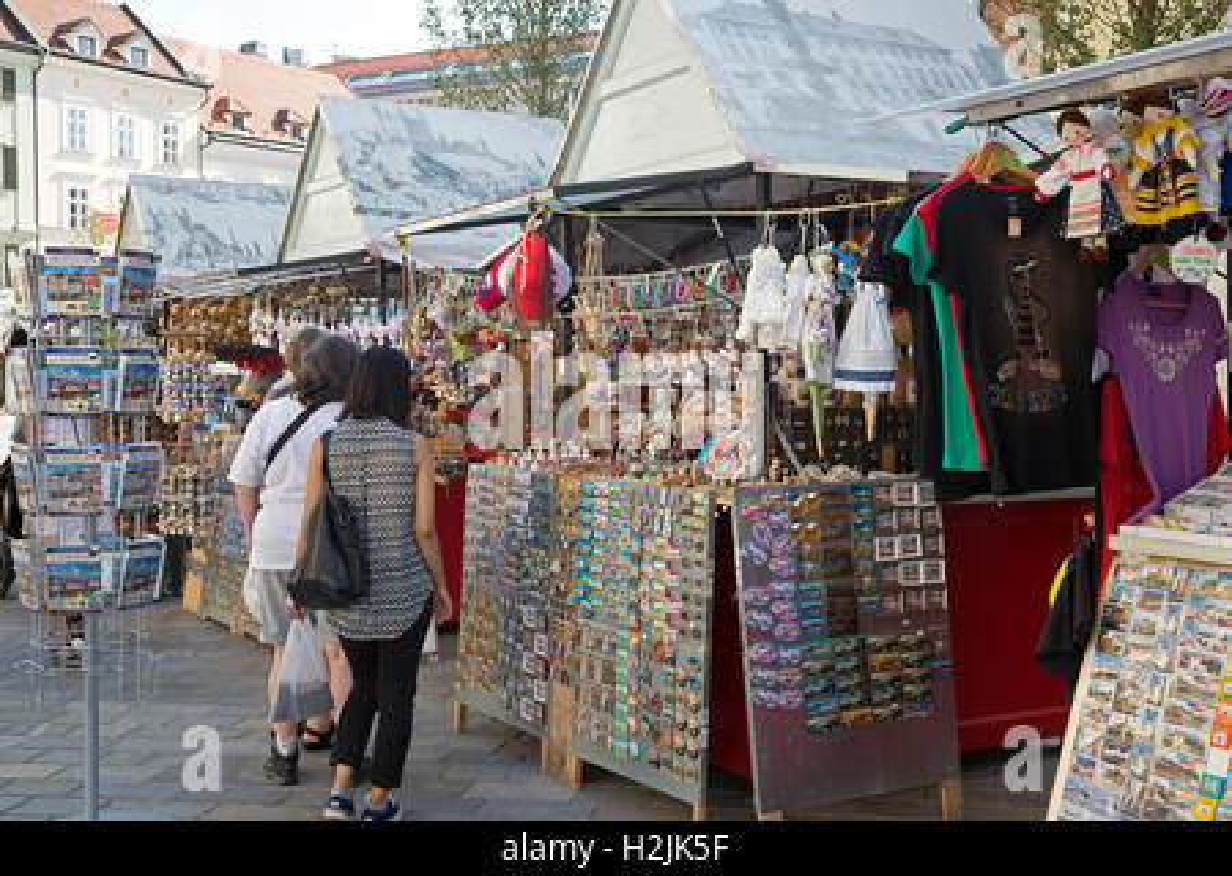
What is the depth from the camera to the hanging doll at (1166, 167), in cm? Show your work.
Edge pixels: (1160, 91), (1165, 225)
Real size across the view ≈ 34.6 cm
Size in the image = √((1165 − 1160)² + (225 − 91)²) = 134 px
Focal length ≈ 1270 px
Distance = focal length × real size ÷ size in the image = 1270 × 34.6 ÷ 134 = 327.9 cm
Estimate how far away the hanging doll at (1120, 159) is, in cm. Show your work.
Edge pixels: (1093, 108), (1133, 218)
Real size across the view ≈ 31.1 cm
Size in the image = √((1133 − 1093)² + (218 − 108)²) = 117 px
Distance = focal length × real size ÷ size in the image = 1270 × 31.1 ÷ 117 = 337.6 cm
